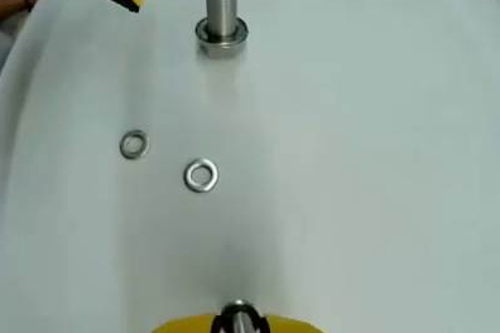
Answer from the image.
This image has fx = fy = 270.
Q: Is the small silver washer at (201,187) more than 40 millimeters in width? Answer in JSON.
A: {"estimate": false}
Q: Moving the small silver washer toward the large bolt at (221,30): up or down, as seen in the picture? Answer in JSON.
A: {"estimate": "up"}
